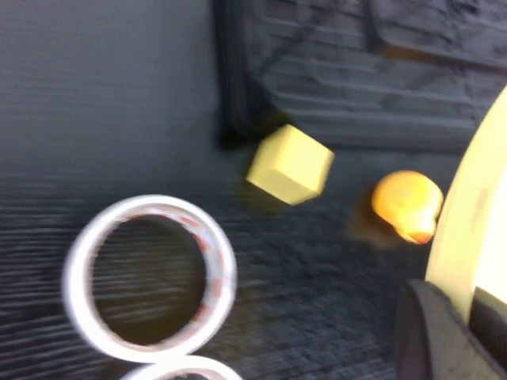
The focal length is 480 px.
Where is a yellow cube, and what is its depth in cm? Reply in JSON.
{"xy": [289, 164], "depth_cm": 34.1}
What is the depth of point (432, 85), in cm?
47.7
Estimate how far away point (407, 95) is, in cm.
45.4
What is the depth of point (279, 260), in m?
0.35
